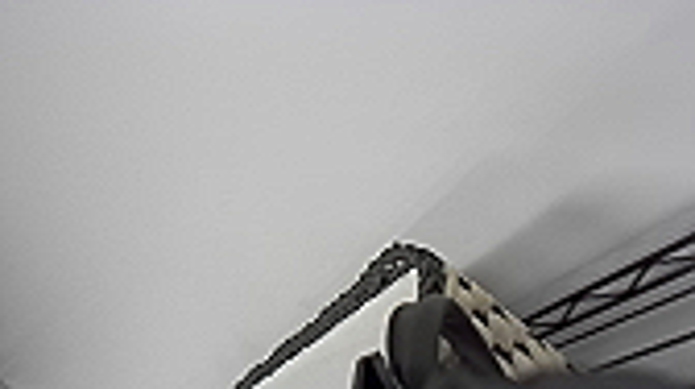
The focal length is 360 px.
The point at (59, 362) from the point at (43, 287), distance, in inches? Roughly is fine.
approximately 11 inches

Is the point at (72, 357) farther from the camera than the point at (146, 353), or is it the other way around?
the point at (72, 357)

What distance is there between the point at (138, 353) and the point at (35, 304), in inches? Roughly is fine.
approximately 10 inches

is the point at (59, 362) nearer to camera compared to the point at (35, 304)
nope

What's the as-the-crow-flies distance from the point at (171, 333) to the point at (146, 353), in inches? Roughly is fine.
approximately 4 inches

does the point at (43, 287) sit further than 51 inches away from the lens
nope

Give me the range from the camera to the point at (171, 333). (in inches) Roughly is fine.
approximately 23 inches

